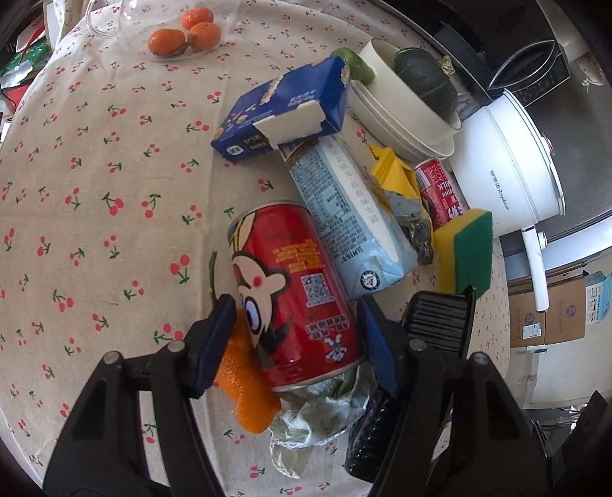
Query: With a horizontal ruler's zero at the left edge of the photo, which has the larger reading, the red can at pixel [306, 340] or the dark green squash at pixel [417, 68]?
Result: The dark green squash
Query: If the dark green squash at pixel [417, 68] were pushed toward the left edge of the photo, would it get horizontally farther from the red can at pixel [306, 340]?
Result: No
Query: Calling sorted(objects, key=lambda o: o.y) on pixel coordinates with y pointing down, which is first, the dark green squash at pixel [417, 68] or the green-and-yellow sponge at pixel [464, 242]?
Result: The dark green squash
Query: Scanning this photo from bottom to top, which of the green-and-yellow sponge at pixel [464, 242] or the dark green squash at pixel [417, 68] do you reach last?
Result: The dark green squash
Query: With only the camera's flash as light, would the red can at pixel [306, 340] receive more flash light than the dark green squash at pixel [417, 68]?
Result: Yes
